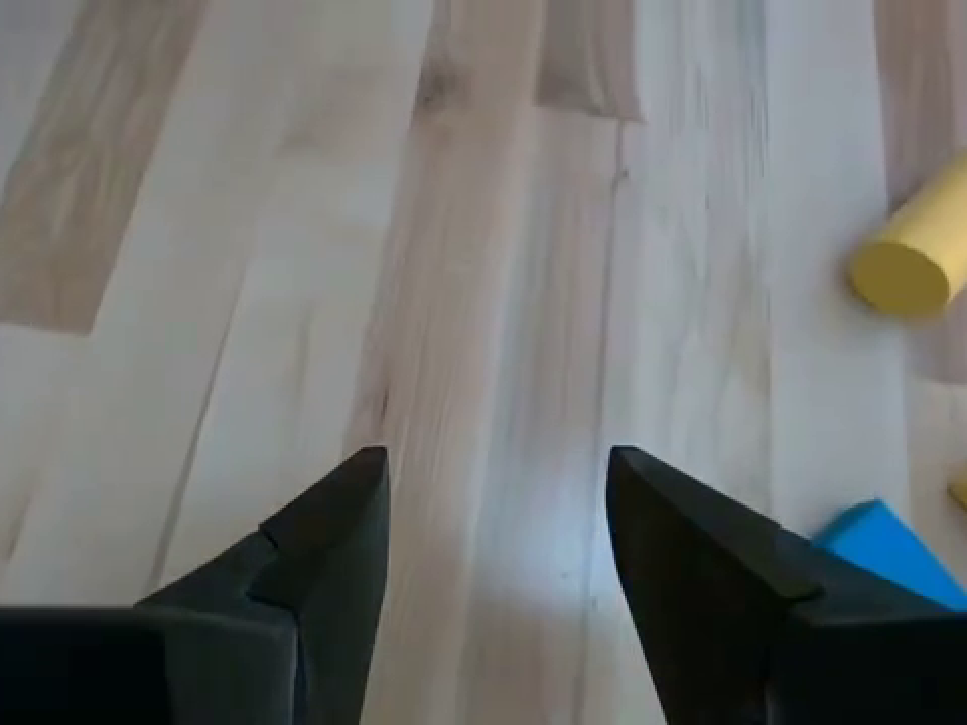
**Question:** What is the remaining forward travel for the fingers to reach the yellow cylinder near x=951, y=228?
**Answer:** approx. 10.5 cm

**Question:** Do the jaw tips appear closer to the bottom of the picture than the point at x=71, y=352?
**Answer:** yes

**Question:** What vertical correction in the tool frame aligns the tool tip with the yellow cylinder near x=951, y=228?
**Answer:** up: 2.6 cm

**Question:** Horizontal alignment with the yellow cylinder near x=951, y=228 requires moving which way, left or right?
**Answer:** right

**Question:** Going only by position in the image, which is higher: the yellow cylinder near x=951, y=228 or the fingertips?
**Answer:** the yellow cylinder near x=951, y=228

